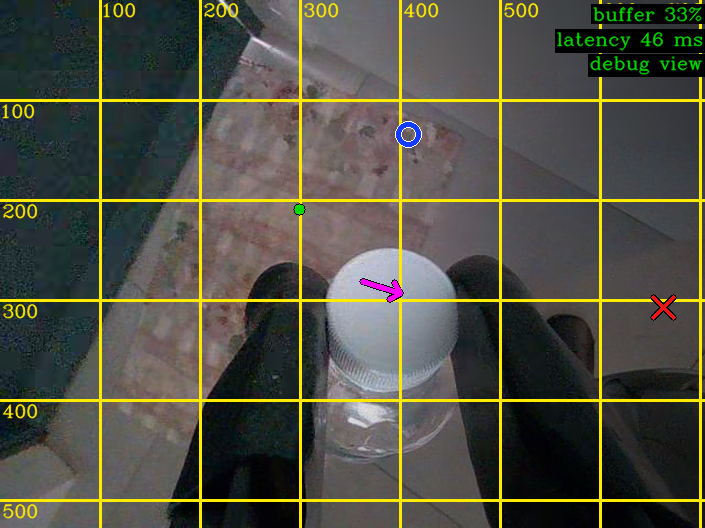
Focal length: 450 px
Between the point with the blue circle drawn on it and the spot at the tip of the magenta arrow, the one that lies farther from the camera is the point with the blue circle drawn on it.
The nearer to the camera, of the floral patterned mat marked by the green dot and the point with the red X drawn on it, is the point with the red X drawn on it.
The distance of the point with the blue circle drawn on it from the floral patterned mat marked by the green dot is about 20 centimeters.
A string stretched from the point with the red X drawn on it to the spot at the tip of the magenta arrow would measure 64 centimeters.
